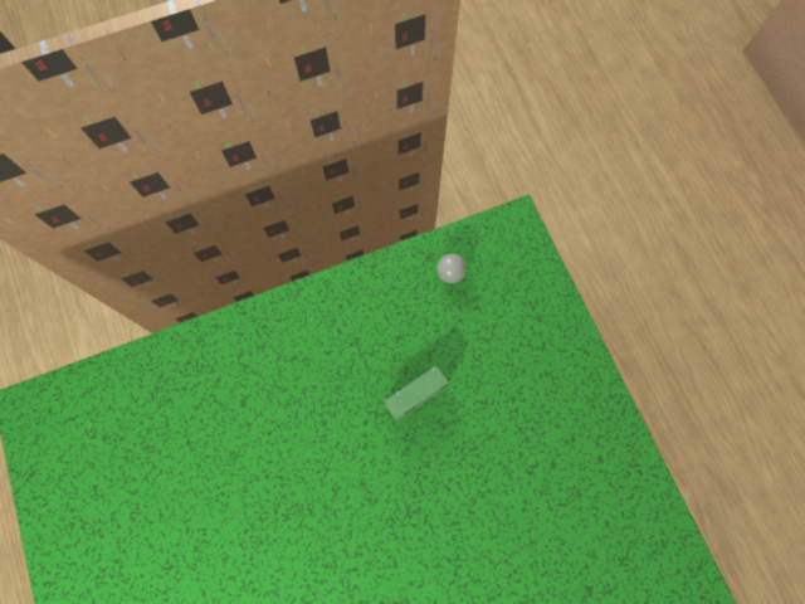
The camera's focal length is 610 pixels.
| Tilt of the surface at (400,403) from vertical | 89° |
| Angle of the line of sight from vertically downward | 17° |
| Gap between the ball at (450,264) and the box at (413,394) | 121 mm |
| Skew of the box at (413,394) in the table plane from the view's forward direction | 57° |
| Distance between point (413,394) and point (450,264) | 182 mm |
